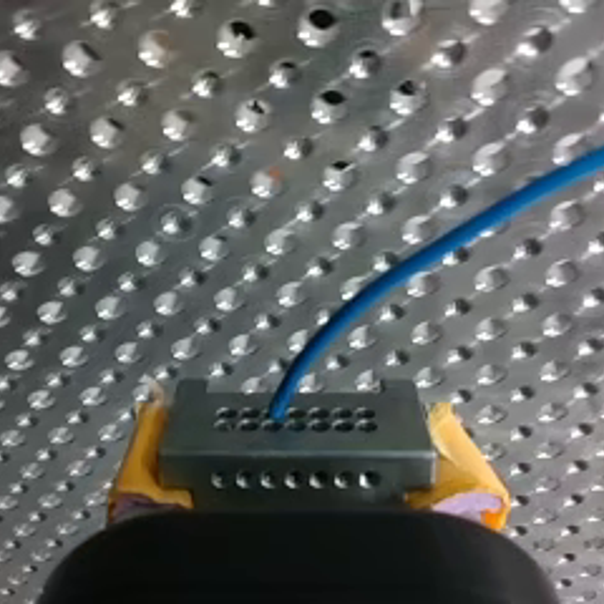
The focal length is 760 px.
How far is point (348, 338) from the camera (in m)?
0.24
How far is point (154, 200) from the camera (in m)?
0.22
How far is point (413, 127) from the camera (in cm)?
19.6
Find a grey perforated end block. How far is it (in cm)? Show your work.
Location: (343, 456)
Endpoints: (162, 444), (431, 444)
Span in pixels = 431 − 162 = 269 px
True span ≈ 3.9 cm
Distance = focal length × true span / span in pixels = 760 × 3.9 / 269 = 11.0 cm
